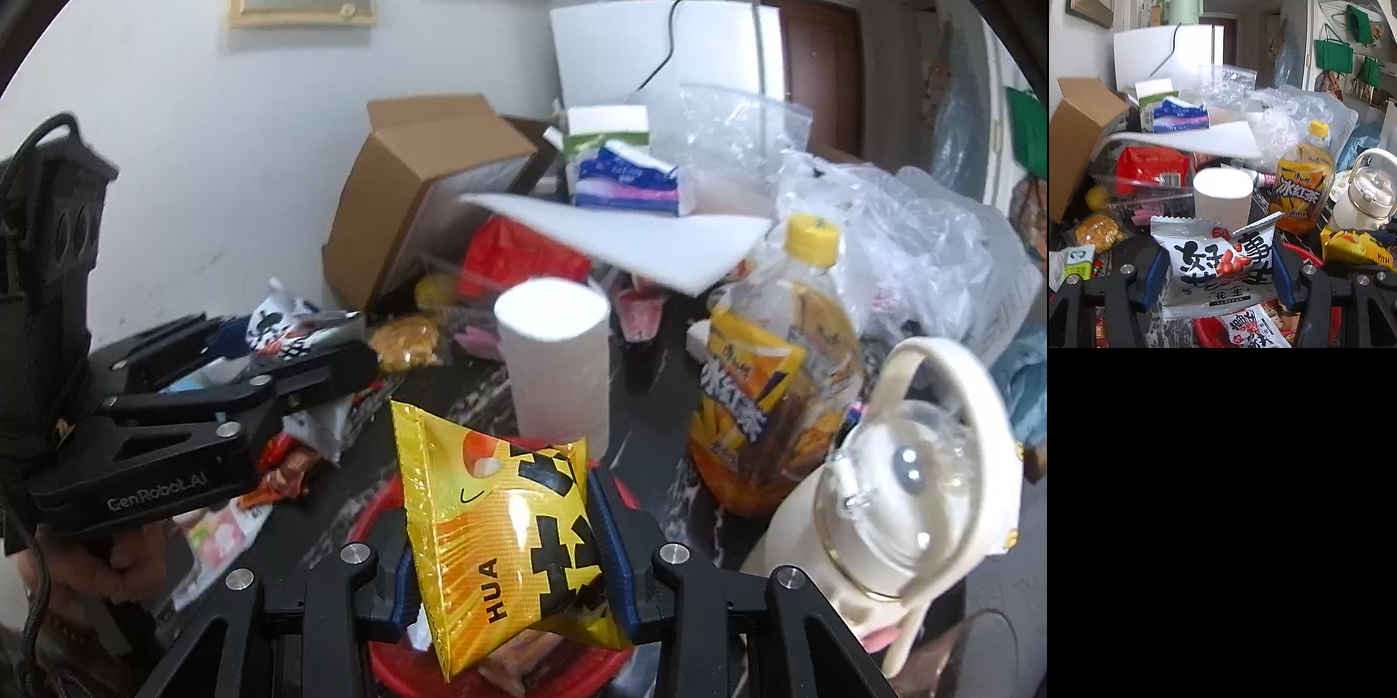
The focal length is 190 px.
Input: Does the dark marbled table seen at (1173, 337) fall at a range of less than 420 millimetres from the camera? Return JSON.
Output: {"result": true}
Input: Camera distance of the red basket seen at (1217, 346) (mm)? Roughly is fine. Return JSON.
Output: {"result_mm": 131}
Input: Estimate depth: the point at (1293, 52). (Unit: mm) Roughly is fine. Return JSON.
Output: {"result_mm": 1683}
Input: How far back is the point at (1323, 80) relative to the point at (1103, 61), as seen by the camera (mm)? Roughly is fine. Return JSON.
Output: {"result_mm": 945}
Input: In three-dimensional space, how far apart are the red basket seen at (1217, 346) and the dark marbled table seen at (1173, 337) (mm)? Roughly is fine. Return JSON.
Output: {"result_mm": 80}
Input: Distance from the point at (1250, 142) to the point at (1272, 59) (mm)? Roughly is fine. Return JSON.
Output: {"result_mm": 2132}
